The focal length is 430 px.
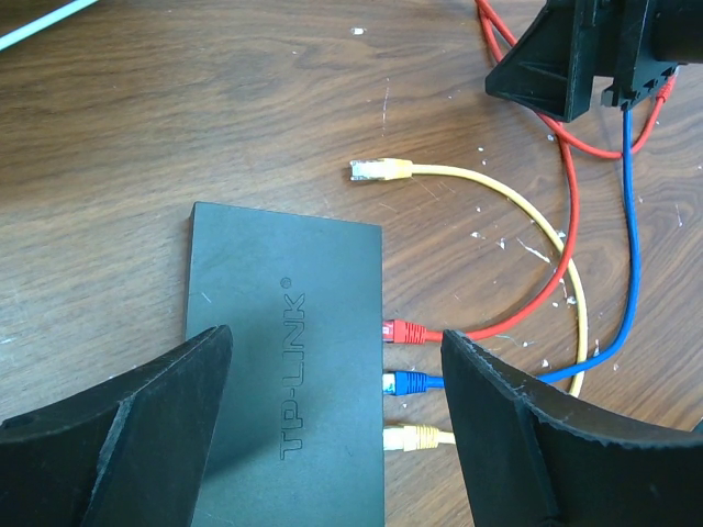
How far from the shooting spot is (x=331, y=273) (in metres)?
0.221

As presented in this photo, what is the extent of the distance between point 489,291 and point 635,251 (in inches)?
6.76

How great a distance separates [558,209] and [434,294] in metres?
0.146

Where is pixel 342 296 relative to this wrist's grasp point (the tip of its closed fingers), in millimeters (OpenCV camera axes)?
(0, -9, 74)

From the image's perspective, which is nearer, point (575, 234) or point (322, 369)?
point (322, 369)

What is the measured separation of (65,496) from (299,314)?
0.148 metres

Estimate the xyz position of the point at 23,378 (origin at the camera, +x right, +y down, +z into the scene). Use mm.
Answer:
(-142, 47, 179)

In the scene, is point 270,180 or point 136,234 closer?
point 136,234

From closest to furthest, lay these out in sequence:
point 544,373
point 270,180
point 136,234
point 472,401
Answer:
point 472,401
point 136,234
point 270,180
point 544,373

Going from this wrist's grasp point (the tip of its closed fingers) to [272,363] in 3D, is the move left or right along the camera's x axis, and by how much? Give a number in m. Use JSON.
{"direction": "left", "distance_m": 0.032}

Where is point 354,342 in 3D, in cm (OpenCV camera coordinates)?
(-0.2, 3.9, 22.1)

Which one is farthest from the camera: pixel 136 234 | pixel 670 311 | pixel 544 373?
pixel 670 311

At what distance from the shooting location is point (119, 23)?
0.220 meters

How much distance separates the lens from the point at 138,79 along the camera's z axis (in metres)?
0.220

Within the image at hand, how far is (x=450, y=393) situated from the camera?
0.436 feet

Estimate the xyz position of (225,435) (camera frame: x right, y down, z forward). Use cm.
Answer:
(-5.8, 7.4, 18.7)

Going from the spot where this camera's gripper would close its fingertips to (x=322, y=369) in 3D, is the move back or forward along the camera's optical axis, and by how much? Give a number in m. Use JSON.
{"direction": "forward", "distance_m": 0.063}

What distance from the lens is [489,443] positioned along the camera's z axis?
9.7cm

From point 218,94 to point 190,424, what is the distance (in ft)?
0.620

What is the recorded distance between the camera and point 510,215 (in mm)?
319

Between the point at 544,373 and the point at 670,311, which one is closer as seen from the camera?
the point at 544,373

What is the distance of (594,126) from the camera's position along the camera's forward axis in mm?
386

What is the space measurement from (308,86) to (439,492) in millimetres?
260

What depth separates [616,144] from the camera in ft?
1.301

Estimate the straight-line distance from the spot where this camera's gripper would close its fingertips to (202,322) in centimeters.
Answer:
7.5

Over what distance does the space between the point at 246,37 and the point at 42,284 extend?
0.568 feet

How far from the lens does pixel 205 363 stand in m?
0.123
